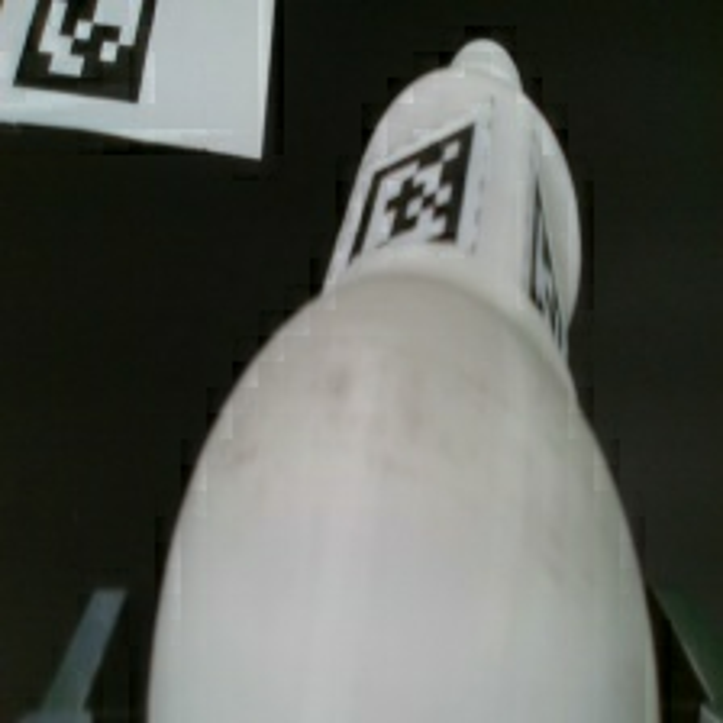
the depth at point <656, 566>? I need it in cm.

Estimated at 17.6 centimeters.

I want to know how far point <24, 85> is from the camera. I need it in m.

Depth: 0.207 meters.

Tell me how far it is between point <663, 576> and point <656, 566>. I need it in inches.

It's about 0.1 inches.

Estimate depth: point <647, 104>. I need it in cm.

Around 24.5 centimeters.

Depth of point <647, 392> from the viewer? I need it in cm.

Its depth is about 19.7 centimeters.

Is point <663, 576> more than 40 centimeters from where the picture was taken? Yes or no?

No

